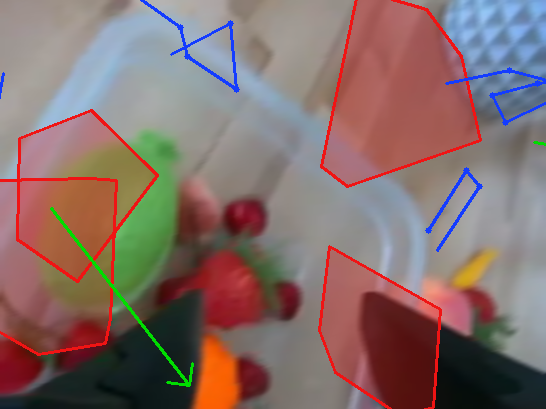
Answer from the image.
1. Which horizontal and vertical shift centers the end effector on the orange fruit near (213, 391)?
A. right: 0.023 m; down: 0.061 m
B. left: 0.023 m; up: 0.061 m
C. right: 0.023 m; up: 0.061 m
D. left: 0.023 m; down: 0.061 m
D. left: 0.023 m; down: 0.061 m
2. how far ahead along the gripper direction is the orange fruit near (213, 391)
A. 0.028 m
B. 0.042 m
B. 0.042 m
